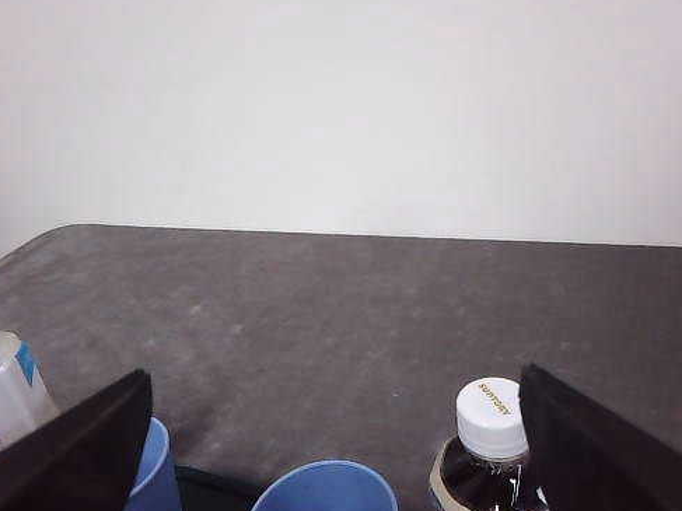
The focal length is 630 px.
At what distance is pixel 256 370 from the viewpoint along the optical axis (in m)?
0.634

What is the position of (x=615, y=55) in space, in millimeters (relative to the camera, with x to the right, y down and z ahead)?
(270, -198, 622)

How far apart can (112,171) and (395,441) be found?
0.646 metres

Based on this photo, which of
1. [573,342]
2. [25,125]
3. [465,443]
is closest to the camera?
[465,443]

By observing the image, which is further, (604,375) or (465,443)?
(604,375)

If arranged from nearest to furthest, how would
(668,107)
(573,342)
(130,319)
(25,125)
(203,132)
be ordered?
(573,342) → (668,107) → (130,319) → (203,132) → (25,125)

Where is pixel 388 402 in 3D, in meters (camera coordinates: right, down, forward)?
(0.042, 0.130, 0.563)

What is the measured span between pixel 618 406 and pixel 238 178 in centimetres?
56.0

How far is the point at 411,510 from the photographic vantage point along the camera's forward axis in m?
0.465

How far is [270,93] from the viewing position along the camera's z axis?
2.584ft

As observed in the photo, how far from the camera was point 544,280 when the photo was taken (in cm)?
68.6

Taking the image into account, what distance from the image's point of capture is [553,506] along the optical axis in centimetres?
10.9

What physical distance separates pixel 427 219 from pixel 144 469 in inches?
18.63

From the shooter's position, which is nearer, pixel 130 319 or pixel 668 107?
pixel 668 107

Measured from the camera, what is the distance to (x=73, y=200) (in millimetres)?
1018

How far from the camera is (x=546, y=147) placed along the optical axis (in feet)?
2.282

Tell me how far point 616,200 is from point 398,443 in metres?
0.377

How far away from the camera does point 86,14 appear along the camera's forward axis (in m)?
0.830

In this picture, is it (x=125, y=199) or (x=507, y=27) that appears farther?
(x=125, y=199)

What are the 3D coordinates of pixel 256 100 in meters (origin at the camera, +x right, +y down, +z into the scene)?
(-0.107, -0.199, 0.799)

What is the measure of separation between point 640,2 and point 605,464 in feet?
2.024

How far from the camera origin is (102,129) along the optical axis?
36.19 inches

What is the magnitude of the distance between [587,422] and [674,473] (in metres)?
0.016
